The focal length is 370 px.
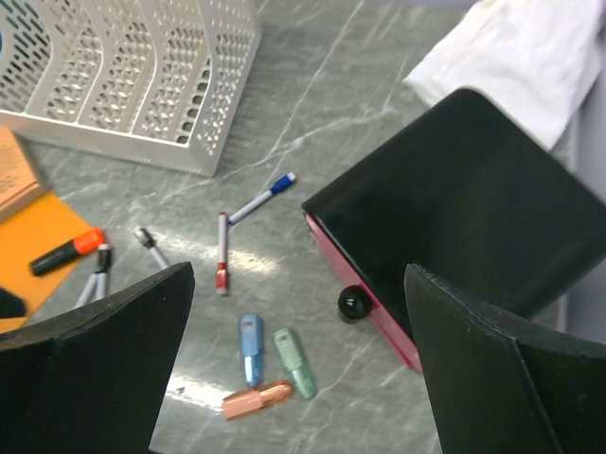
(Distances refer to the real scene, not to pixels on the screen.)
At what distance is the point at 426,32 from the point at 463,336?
23.57 inches

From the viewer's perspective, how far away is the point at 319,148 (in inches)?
21.02

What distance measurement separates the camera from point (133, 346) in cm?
10.1

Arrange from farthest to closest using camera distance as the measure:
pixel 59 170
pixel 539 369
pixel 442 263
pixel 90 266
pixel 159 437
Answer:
pixel 59 170 → pixel 90 266 → pixel 159 437 → pixel 442 263 → pixel 539 369

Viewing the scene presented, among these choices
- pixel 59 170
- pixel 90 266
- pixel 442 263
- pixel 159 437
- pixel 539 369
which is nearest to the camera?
pixel 539 369

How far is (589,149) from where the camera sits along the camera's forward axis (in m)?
0.499

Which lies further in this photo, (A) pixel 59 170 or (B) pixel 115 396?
(A) pixel 59 170

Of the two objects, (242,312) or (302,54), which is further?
(302,54)

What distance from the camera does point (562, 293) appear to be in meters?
0.289

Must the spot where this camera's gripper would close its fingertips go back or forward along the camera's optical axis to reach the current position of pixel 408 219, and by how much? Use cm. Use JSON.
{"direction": "forward", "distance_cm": 15.6}

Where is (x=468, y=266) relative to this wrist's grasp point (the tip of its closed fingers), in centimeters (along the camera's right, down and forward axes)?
(13.0, 1.4, 14.3)

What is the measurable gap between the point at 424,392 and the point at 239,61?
0.540 m

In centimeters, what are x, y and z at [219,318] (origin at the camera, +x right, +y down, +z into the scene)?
(-11.8, 12.0, 48.0)

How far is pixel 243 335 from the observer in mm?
459

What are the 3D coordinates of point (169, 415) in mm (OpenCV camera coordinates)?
(-174, 234, 453)

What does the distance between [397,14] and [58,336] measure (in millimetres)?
652

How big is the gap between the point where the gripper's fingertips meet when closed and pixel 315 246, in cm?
34.6

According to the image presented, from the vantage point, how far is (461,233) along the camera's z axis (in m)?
0.300

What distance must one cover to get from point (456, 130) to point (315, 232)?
156 millimetres

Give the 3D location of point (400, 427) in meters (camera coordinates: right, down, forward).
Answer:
(0.104, 0.234, 0.426)

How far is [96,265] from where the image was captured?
517mm

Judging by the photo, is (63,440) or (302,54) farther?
(302,54)

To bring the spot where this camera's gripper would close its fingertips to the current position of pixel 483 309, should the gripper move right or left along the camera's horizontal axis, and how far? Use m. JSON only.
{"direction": "right", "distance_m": 0.050}

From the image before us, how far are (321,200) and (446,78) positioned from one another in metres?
0.327

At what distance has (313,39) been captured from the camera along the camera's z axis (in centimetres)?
58.9

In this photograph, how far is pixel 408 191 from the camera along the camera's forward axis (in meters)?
0.313

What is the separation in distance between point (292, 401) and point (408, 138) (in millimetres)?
329
